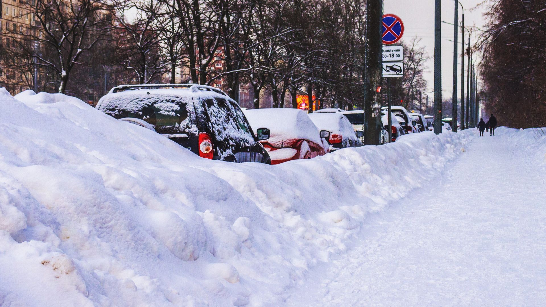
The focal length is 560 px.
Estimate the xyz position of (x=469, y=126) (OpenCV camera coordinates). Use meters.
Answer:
(27.81, -3.89, 79.69)

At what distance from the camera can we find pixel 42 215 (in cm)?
315

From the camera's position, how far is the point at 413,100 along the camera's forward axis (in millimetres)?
71438

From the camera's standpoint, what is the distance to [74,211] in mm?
3316

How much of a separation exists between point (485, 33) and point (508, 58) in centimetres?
830

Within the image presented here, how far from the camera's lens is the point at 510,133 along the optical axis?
4291 cm

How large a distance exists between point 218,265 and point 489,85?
41.3 metres

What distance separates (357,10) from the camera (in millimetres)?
42812

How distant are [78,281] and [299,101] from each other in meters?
44.6

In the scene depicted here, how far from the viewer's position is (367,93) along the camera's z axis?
484 inches

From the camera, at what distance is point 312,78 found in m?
26.9

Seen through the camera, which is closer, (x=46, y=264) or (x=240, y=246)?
(x=46, y=264)

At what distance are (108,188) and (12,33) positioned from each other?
22.5 m

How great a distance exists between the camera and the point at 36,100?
552 centimetres

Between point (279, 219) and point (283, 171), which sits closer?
point (279, 219)

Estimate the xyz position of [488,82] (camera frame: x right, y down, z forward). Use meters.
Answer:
(14.88, -4.88, 38.88)

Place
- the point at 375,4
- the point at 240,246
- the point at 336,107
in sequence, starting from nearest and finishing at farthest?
1. the point at 240,246
2. the point at 375,4
3. the point at 336,107

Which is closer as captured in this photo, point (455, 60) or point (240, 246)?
point (240, 246)

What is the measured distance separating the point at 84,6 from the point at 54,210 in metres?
21.2

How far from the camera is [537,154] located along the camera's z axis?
18.5 m

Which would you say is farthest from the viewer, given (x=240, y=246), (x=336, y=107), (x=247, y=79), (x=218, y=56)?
(x=336, y=107)

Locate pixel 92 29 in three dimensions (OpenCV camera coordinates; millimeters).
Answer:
(-7495, -5164, 23406)

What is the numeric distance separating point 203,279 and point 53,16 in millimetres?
22069
